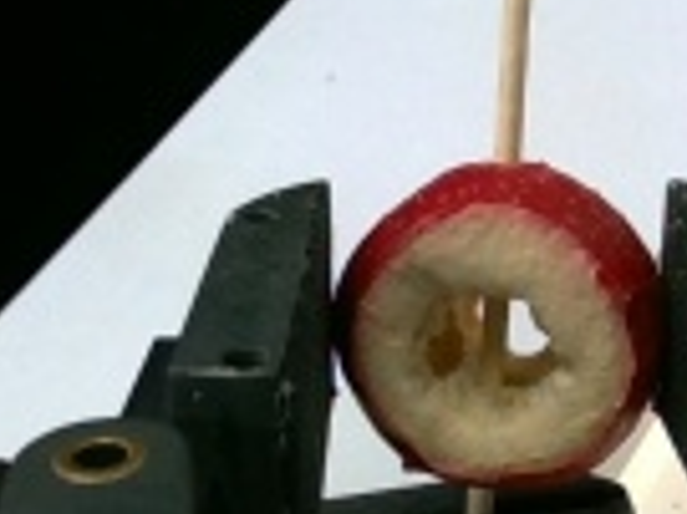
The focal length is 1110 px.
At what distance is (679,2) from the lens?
0.325 meters

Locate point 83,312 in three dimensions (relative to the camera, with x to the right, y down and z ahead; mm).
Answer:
(-103, 22, 449)

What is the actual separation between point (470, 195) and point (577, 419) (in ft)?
0.060

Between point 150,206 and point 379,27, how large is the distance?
0.409 ft

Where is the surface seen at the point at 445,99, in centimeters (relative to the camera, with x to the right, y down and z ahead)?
(3.5, -5.4, 37.7)

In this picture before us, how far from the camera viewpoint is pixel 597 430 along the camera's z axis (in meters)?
0.082

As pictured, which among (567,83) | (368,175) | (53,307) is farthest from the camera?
(53,307)

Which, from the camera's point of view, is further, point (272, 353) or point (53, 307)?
point (53, 307)

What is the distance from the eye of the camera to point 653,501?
208mm

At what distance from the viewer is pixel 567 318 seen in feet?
0.268

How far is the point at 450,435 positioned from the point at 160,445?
23 mm

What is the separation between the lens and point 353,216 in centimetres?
36.2

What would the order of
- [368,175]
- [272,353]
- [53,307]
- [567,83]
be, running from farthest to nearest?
[53,307] → [368,175] → [567,83] → [272,353]

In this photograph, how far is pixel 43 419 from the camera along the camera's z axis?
40.5 centimetres

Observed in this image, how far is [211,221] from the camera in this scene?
432 millimetres

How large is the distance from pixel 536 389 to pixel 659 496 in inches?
5.40

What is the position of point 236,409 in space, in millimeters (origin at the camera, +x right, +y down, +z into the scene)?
(-7, 10, 70)

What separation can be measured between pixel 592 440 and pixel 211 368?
0.099 ft

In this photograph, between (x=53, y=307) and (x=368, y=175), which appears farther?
(x=53, y=307)

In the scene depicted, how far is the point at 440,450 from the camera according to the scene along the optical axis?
0.083 meters

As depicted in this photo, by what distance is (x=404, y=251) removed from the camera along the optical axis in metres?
0.083
